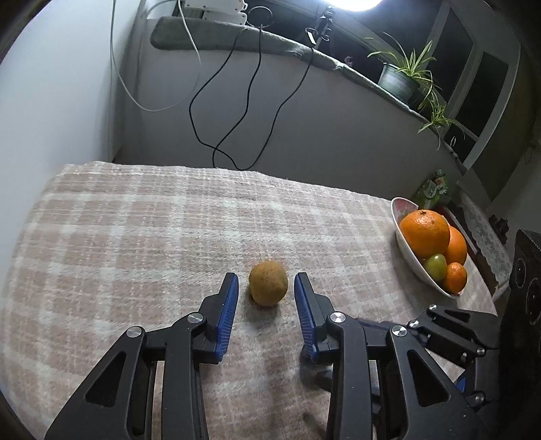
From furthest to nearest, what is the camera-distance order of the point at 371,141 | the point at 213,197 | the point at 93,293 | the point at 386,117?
1. the point at 371,141
2. the point at 386,117
3. the point at 213,197
4. the point at 93,293

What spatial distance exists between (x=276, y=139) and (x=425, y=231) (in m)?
0.422

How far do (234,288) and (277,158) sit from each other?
1.635ft

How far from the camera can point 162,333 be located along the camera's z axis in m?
0.068

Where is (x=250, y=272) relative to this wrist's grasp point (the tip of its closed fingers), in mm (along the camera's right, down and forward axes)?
(-12, 1, 22)

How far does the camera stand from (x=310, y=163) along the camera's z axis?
1.929 feet

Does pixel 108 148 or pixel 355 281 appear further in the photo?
pixel 108 148

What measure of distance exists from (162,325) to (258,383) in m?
0.068

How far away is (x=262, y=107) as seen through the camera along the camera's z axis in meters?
0.419

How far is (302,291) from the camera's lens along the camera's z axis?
9.7cm

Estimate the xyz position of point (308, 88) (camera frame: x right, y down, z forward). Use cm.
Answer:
(9.8, -32.0, 40.8)

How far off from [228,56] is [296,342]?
0.467 metres

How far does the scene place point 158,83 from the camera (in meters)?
0.321

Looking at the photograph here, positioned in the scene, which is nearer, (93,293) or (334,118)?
(93,293)

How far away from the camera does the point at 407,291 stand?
7.60 inches

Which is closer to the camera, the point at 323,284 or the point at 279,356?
the point at 279,356

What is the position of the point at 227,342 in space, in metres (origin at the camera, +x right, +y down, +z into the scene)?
(-0.017, 0.050, 0.077)

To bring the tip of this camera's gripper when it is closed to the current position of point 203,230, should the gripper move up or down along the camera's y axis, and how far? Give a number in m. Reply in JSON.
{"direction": "up", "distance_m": 0.030}

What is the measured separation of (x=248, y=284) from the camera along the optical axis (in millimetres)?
145

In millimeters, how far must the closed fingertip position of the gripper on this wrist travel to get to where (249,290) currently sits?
21

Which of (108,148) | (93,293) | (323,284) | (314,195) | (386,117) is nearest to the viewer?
(93,293)

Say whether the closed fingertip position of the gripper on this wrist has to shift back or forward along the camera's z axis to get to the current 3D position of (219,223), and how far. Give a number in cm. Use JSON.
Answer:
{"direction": "forward", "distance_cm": 4.4}

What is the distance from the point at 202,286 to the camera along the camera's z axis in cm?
13.2

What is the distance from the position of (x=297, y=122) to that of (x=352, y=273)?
16.61 inches

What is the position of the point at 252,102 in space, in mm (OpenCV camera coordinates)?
(-31, -270, 402)

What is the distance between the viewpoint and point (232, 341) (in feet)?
0.373

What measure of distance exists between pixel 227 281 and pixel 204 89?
41.0cm
